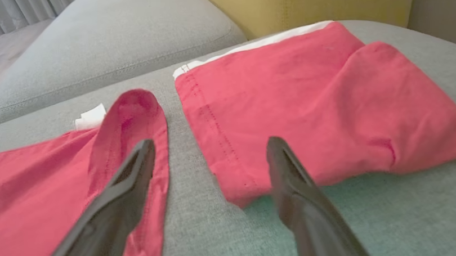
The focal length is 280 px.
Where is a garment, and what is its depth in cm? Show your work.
Position in the image: (322, 90)
Edges: (194, 132), (434, 83)
Span in pixels = √((434 − 194)² + (132 − 83)²) = 245 px
Physical span ≈ 15.4 cm
Distance = focal length × physical span ÷ span in pixels = 280 × 15.4 ÷ 245 = 17.6 cm
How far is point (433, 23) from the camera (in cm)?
51.9
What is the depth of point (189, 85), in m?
0.226
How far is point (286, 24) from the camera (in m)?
0.521
